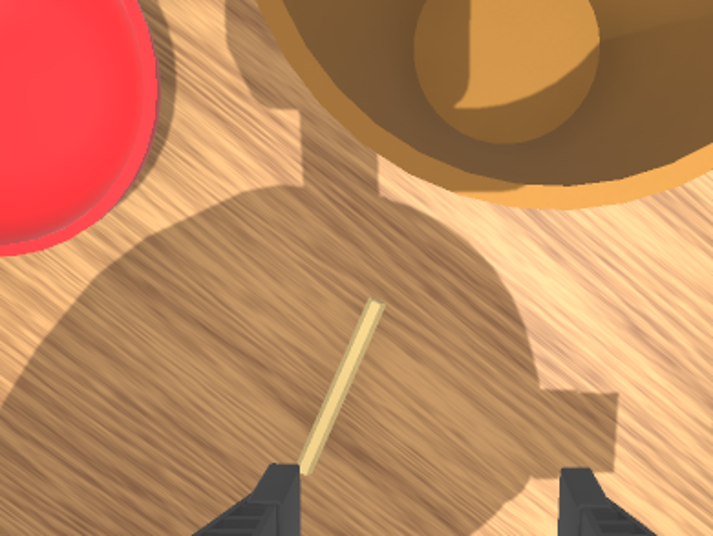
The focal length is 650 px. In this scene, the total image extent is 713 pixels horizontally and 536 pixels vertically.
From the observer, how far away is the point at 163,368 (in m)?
0.202

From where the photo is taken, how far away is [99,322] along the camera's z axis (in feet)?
0.667

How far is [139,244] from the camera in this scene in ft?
0.651

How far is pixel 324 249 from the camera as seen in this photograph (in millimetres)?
190

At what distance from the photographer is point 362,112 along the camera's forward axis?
8.2 centimetres

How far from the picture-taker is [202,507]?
206mm

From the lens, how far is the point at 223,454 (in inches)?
7.96

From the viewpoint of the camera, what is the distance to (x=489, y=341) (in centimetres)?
18.5

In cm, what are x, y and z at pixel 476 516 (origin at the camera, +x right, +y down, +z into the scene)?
(3.6, 7.6, 19.2)

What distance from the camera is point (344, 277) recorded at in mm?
190

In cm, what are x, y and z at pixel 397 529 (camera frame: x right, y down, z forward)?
(1.3, 8.0, 19.7)

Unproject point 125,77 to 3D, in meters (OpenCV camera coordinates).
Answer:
(-0.062, -0.052, 0.187)
